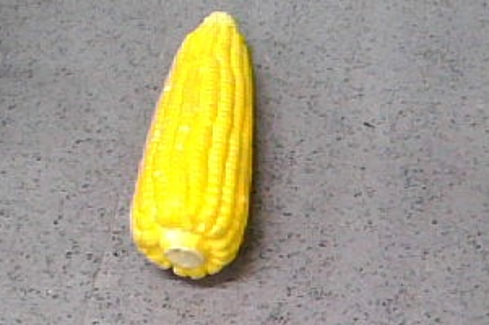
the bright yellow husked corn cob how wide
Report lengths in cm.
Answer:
around 4.9 cm
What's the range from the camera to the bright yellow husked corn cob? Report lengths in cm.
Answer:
around 33.7 cm
